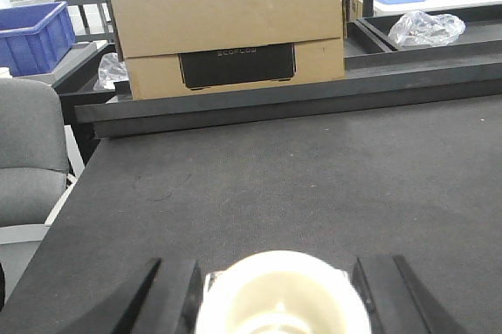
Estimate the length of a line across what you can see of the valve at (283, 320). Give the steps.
Physical span ≈ 3.5 cm
Edge pixels: (196, 320), (369, 320)
Apparent span = 369 − 196 = 173 px
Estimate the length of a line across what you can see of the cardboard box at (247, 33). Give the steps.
Physical span ≈ 45.4 cm
Edge pixels: (121, 46), (343, 24)
Apparent span = √((343 − 121)² + (46 − 24)²) = 223 px
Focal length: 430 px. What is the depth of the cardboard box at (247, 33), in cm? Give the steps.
Distance = focal length × physical span ÷ apparent span = 430 × 45.4 ÷ 223 = 87.5 cm
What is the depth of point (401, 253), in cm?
56.8
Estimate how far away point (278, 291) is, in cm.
10.1
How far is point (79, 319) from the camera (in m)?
0.087
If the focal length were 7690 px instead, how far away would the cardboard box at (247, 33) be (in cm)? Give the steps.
Distance = focal length × physical span ÷ apparent span = 7690 × 45.4 ÷ 223 = 1565.6 cm
